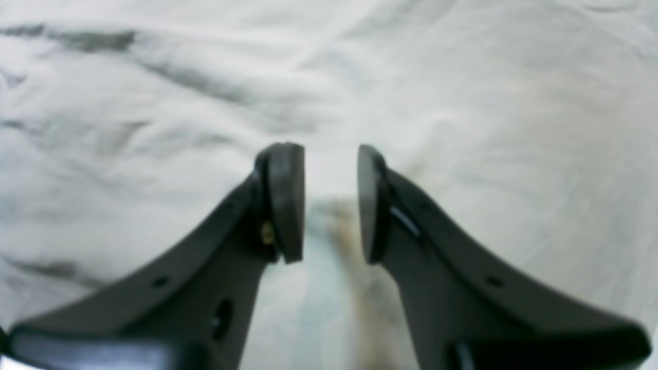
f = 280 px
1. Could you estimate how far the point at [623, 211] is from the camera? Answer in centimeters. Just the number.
12.8
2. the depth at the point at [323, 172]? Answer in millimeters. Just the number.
159
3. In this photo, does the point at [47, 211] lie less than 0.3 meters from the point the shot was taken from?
Yes
